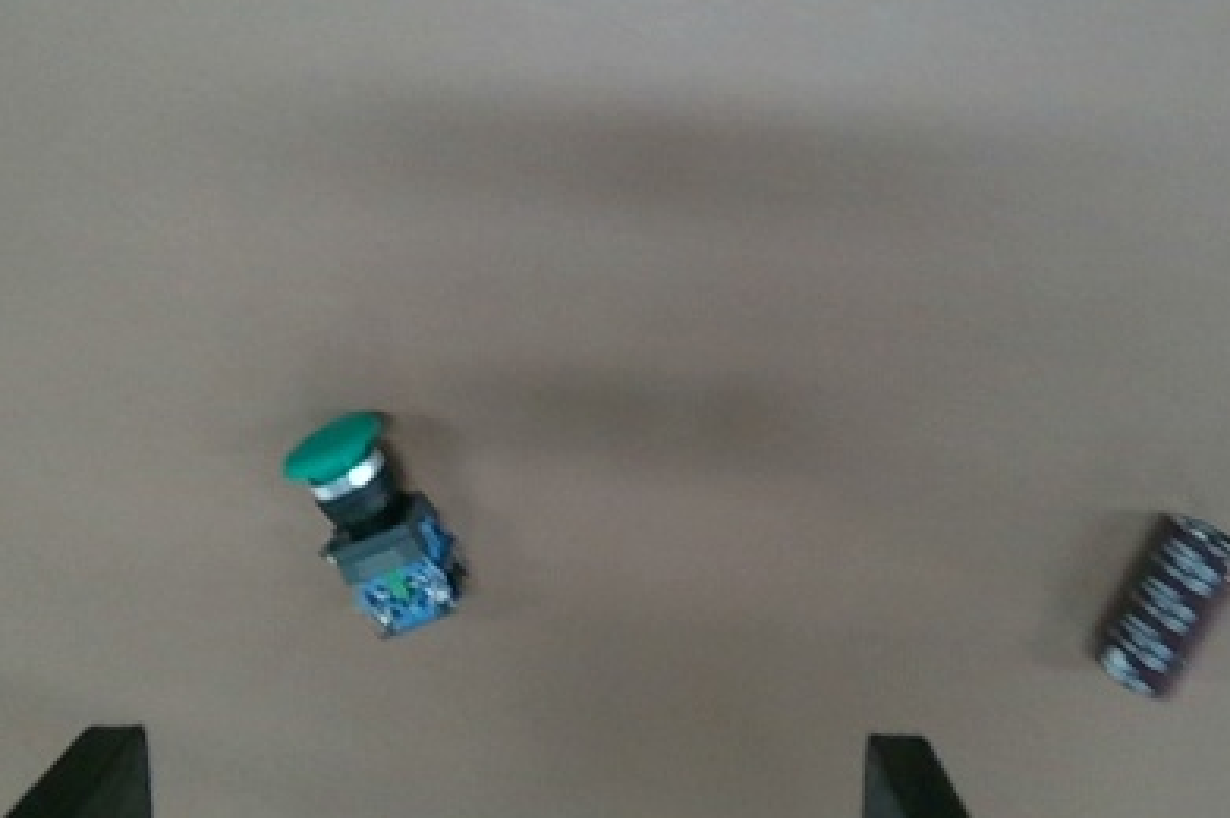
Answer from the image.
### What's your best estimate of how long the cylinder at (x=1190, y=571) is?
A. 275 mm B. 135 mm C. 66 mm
C

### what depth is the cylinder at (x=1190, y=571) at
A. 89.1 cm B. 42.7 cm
B

